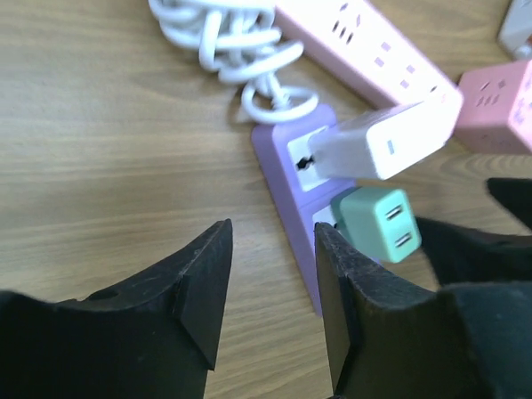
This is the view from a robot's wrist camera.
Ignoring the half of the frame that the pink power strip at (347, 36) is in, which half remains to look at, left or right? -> left
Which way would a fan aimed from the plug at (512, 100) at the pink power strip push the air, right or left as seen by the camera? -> left
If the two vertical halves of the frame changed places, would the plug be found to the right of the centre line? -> no
